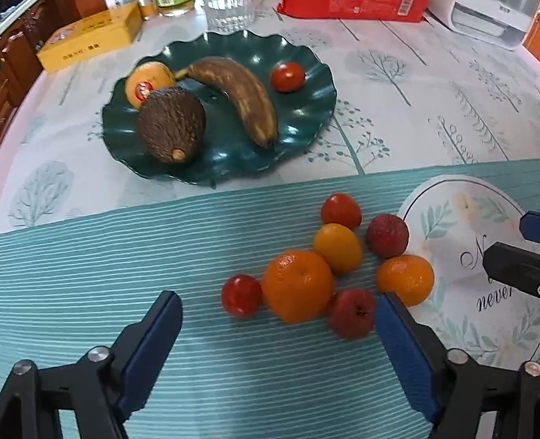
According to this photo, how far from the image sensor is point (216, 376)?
174 mm

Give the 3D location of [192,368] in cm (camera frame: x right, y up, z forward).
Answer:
(-5.3, -10.1, 17.6)

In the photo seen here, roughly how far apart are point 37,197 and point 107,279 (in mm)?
145

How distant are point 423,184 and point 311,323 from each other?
0.535 ft

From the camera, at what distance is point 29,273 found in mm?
203

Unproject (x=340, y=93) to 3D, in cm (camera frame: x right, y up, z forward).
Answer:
(7.8, 14.0, 30.0)

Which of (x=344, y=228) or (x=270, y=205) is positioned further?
(x=270, y=205)

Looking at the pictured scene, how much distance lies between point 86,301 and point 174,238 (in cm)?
9.2

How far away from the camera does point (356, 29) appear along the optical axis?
385 millimetres

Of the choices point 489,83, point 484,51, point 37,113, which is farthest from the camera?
point 484,51

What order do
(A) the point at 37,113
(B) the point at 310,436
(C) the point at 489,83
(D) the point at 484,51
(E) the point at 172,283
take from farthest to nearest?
(D) the point at 484,51
(C) the point at 489,83
(A) the point at 37,113
(E) the point at 172,283
(B) the point at 310,436

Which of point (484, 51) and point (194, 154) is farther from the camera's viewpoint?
point (484, 51)

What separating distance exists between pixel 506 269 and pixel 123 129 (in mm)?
322

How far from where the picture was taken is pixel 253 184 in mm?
243

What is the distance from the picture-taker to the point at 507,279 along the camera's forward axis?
10.4 cm

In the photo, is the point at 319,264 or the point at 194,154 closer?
the point at 319,264

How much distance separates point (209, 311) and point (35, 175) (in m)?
0.263

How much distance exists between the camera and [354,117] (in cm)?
28.2

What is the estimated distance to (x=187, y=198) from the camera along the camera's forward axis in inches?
9.32

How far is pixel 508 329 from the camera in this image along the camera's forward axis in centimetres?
17.7

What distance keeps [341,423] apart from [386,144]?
24.5 cm

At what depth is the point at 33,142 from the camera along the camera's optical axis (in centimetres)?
28.3

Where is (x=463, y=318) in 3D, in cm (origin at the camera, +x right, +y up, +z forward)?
(15.3, -7.8, 18.6)
